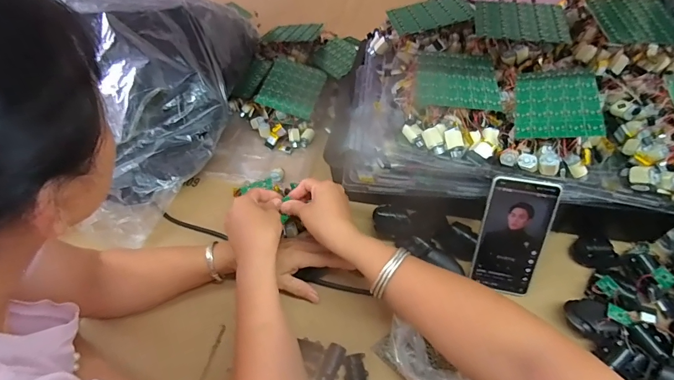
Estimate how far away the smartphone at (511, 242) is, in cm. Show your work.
Edge pixels: (528, 179), (500, 291)
True size across the line of sight ≈ 14.9 cm
Apparent size = √((528 - 500)² + (291 - 179)²) = 115 px
Focal length ≈ 380 px
Distance = focal length × true size / apparent size = 380 × 14.9 / 115 = 49.2 cm
